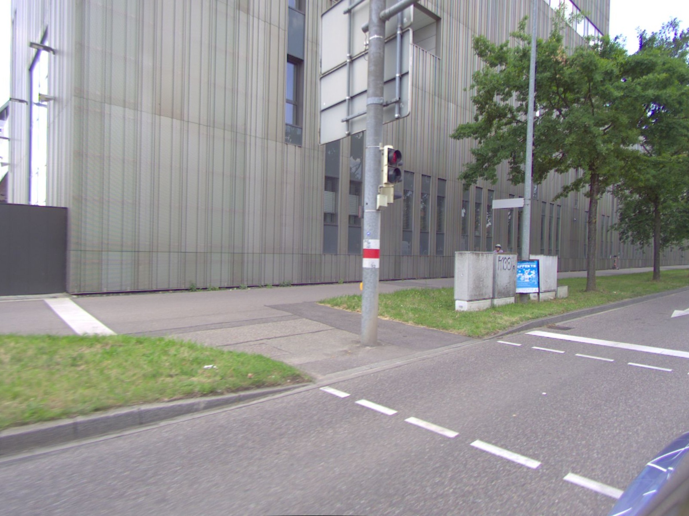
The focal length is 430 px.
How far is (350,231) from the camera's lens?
1683 cm

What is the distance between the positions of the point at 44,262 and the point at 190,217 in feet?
12.6

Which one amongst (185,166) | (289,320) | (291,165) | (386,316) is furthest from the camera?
(291,165)

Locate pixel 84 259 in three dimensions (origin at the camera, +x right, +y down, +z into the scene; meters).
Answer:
(-6.58, 0.05, 10.43)

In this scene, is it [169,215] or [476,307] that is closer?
[476,307]

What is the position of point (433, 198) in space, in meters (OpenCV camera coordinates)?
(4.28, -2.77, 20.84)

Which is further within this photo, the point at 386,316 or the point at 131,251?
the point at 131,251

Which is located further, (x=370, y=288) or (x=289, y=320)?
(x=370, y=288)

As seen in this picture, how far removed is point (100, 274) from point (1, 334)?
483cm

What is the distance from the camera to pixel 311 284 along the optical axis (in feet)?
51.3

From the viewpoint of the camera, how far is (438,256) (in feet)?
69.6

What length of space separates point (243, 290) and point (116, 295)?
351 centimetres

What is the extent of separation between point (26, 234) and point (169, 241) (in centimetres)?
336

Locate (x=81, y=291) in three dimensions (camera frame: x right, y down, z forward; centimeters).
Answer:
(-665, 81, 1040)

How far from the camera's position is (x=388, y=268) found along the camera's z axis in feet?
61.0

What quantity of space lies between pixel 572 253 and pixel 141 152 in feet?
103

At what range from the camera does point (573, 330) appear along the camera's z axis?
8634mm

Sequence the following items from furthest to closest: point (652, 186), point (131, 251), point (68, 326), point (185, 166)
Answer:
point (652, 186) → point (185, 166) → point (131, 251) → point (68, 326)

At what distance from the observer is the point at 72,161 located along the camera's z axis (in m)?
10.1

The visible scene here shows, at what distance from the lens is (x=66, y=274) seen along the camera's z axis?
10493 millimetres

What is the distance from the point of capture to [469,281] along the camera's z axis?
1002 centimetres

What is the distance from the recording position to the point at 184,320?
8140mm

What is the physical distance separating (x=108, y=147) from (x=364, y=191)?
9.68 meters
